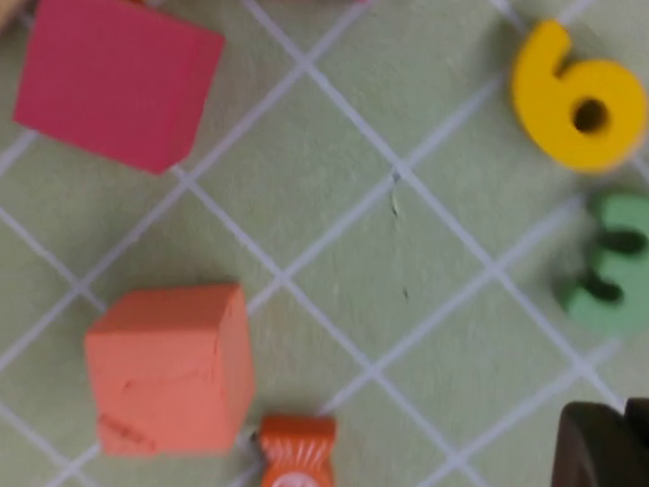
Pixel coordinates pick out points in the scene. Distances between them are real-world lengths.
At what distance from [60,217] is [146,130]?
0.058 m

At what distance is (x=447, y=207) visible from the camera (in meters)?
0.210

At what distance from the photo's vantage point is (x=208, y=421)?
18.8cm

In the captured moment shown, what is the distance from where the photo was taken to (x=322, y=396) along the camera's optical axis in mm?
225

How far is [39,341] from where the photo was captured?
0.227m

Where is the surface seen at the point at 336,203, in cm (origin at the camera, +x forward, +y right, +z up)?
(21.2, 0.3, 1.1)

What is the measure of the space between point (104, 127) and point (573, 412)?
0.120 metres

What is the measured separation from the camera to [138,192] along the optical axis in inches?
8.45

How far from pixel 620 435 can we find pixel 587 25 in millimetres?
131

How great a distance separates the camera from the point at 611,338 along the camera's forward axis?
215 millimetres

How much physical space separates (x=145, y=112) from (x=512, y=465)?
146 mm

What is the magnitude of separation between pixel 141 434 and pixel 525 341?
109 mm

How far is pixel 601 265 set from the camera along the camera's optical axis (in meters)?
0.201

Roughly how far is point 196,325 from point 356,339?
53 mm

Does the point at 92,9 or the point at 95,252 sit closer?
the point at 92,9

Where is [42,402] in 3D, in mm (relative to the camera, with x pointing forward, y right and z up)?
(231, -86, -49)

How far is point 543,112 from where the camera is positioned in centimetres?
19.2

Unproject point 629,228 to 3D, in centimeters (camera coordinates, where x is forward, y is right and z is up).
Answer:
(19.9, 8.0, 0.4)

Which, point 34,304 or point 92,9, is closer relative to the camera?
point 92,9

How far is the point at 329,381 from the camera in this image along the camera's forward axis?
0.733 feet
